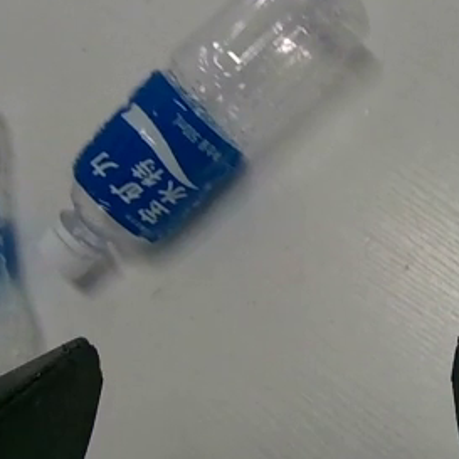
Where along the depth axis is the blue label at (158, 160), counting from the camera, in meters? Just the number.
0.322
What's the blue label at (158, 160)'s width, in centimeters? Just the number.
6.7
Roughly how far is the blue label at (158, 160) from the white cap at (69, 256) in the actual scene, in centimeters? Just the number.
9.1
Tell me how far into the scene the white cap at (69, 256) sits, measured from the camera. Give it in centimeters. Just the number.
37.1
